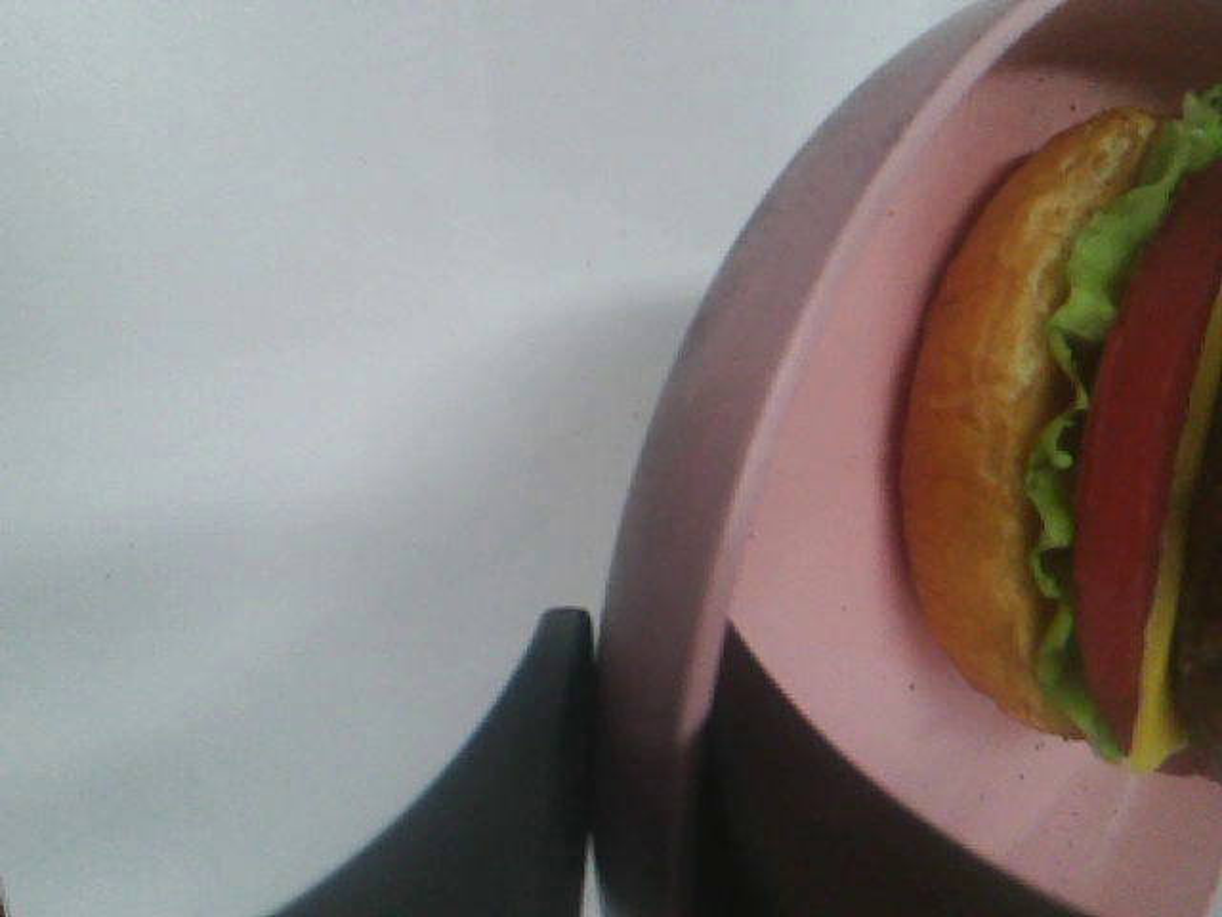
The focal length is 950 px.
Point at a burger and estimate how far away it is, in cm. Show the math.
Pixel: (1062, 440)
Edge pixels: (1060, 132), (1060, 734)
Apparent span = 734 - 132 = 602 px
Actual span ≈ 8.6 cm
Distance from the camera = focal length × actual span / apparent span = 950 × 8.6 / 602 = 13.6 cm
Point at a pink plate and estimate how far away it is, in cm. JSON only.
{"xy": [808, 581], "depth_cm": 13.4}
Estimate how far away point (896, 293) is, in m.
0.136
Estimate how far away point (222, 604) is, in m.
0.237
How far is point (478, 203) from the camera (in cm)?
26.5
